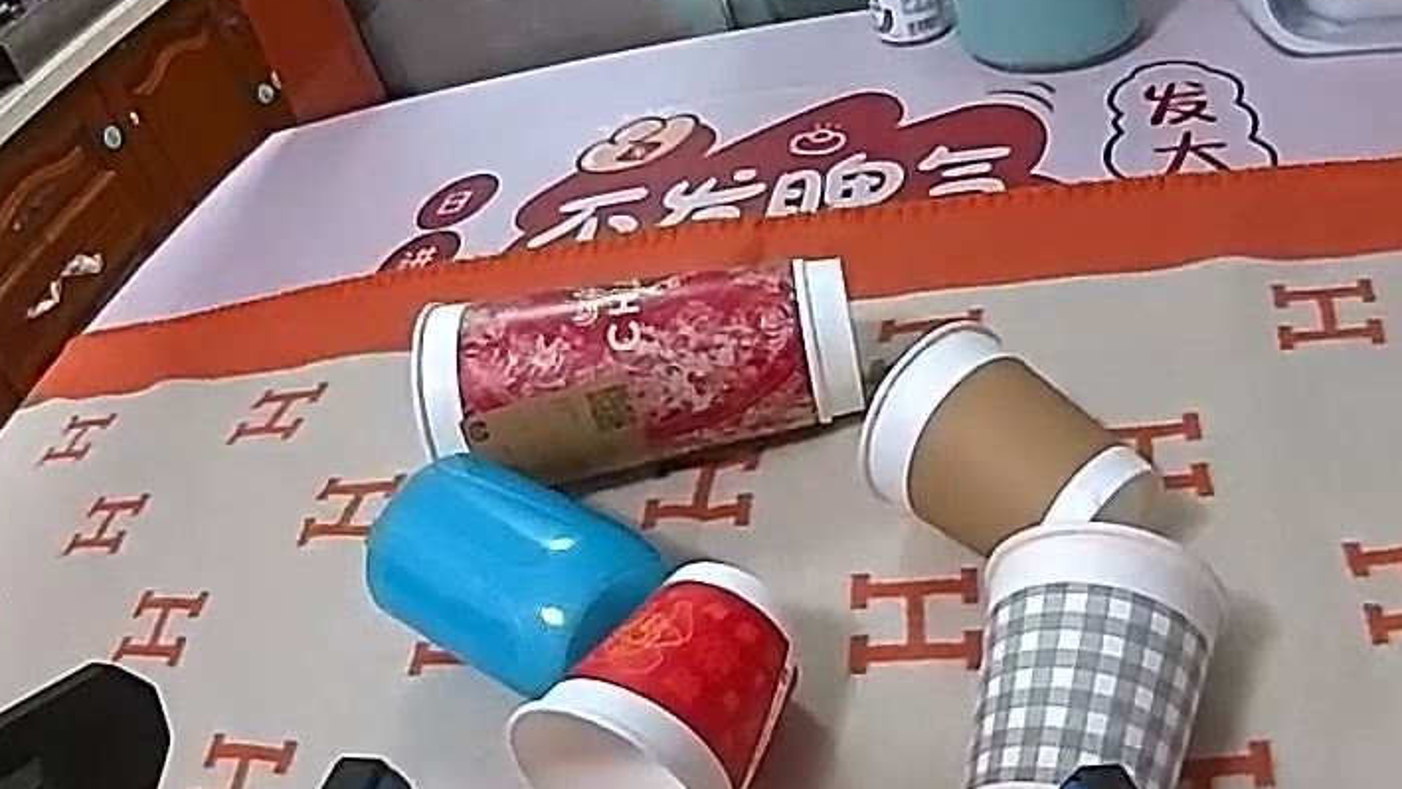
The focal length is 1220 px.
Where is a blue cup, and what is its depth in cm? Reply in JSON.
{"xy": [505, 572], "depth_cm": 40.9}
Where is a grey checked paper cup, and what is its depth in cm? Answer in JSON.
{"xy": [1098, 617], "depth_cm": 31.3}
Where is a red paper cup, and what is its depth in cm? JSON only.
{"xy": [637, 752], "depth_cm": 36.0}
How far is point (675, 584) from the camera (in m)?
0.382
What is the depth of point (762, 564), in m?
0.454
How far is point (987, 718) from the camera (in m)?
0.321
